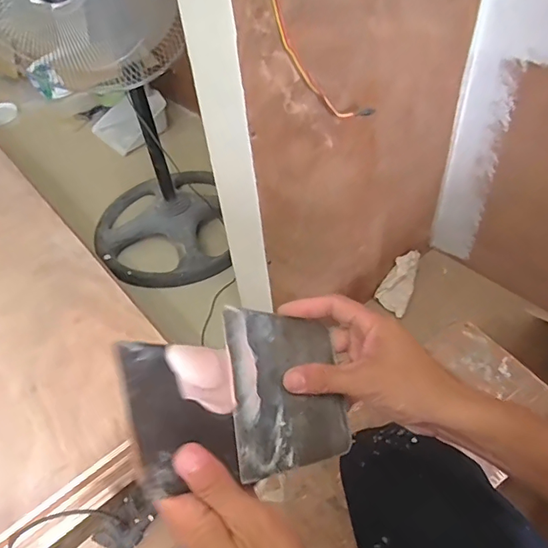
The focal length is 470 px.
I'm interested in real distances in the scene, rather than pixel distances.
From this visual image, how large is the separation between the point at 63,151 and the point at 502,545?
1.84m

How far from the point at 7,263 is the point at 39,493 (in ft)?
1.96

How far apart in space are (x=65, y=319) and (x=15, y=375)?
0.491 feet

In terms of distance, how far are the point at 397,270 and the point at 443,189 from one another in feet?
0.74

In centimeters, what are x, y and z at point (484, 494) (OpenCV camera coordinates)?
(22.0, 23.1, 49.5)

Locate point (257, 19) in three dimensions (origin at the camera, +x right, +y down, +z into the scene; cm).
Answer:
(-1.9, -29.0, 53.9)

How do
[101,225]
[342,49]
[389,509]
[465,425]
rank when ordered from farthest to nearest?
1. [101,225]
2. [342,49]
3. [389,509]
4. [465,425]

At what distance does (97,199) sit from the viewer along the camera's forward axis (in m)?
1.62

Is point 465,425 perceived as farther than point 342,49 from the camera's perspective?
No

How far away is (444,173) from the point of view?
1100 mm

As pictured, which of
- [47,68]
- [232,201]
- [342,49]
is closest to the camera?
[342,49]

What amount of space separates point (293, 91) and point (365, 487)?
50.1 centimetres

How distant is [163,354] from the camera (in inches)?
12.37

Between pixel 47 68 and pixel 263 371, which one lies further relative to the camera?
pixel 47 68

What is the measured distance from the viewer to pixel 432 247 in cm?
128.3

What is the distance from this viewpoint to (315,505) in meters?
0.66

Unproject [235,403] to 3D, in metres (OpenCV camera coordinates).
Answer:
(-0.028, 0.093, 0.341)

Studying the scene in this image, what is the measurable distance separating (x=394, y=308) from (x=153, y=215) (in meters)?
0.74

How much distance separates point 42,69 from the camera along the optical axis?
2055 millimetres

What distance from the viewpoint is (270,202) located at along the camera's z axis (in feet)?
2.39

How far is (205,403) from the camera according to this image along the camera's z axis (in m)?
0.32

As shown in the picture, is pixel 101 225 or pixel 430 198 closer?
pixel 430 198

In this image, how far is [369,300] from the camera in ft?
3.83
